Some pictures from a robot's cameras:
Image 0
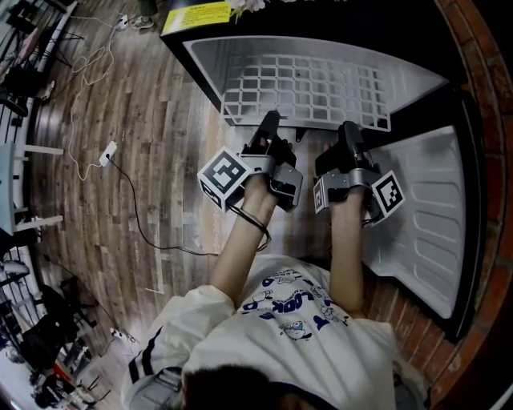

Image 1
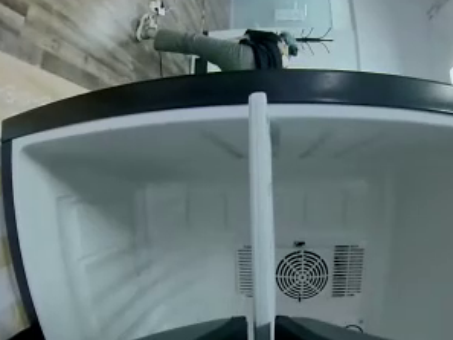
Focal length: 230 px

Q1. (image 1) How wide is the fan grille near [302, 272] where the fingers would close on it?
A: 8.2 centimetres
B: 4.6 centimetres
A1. A

